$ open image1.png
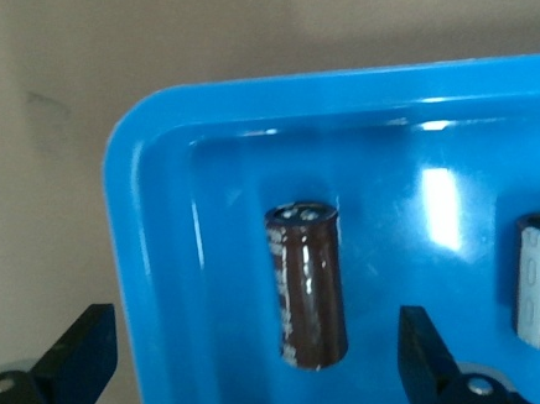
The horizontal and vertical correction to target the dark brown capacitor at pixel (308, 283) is 1.8 cm right and 1.1 cm up.
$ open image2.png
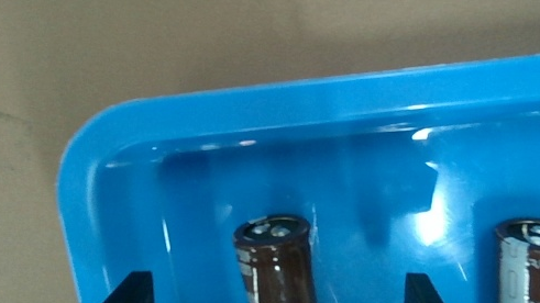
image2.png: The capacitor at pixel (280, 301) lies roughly 1.4 cm from the fingertips.
